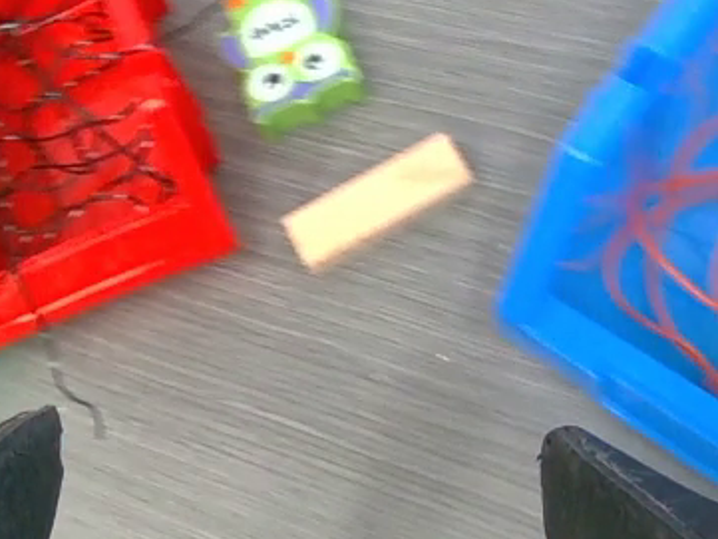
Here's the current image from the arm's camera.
Pushing the blue bin at [699, 418] from its left side in the image, would it travel toward the middle or the edge of the photo? -> the edge
To set a cup down right next to the blue bin at [699, 418], which side of the image should it go on, left or right? -> right
